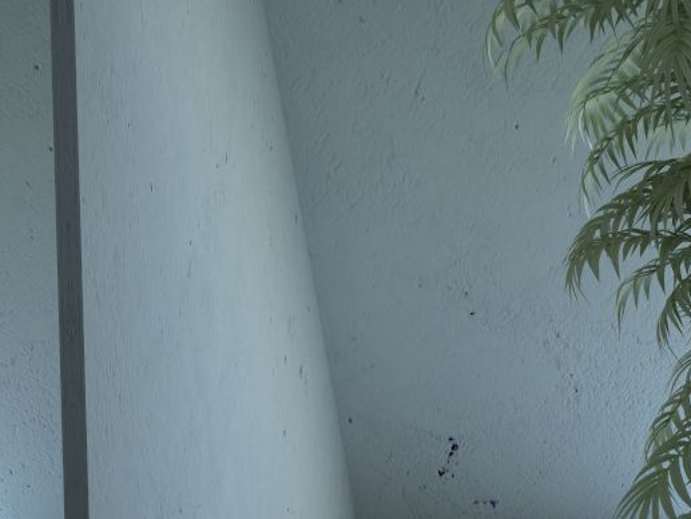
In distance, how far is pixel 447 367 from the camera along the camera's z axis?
3260 mm

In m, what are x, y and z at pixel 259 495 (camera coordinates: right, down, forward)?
(-0.17, 0.48, 2.47)

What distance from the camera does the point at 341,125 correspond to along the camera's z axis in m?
2.82

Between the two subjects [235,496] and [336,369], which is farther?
[336,369]

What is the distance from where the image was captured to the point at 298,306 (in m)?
2.93

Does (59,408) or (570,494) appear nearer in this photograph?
(59,408)

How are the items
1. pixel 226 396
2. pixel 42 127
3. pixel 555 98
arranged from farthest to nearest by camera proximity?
pixel 555 98 → pixel 226 396 → pixel 42 127

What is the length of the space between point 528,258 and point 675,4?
1.51 metres

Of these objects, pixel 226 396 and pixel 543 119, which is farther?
pixel 543 119

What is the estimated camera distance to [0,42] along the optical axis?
54.4 inches

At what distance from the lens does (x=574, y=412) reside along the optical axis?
10.9 ft

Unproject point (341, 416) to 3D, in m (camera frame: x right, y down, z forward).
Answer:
(-0.01, 0.45, 3.42)

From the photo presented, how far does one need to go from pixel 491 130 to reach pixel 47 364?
1.54 meters

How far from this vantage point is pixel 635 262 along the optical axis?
2.98 m

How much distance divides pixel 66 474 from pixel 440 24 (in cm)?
146

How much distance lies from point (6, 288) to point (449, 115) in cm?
157

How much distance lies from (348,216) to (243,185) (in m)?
0.60

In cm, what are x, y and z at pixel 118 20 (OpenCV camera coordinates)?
(-33, -34, 172)

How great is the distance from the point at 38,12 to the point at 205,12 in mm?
715

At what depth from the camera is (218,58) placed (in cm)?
226

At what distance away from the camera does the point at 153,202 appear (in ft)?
6.08

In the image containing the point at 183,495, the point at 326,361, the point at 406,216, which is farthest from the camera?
the point at 326,361

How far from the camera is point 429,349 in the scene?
10.6ft
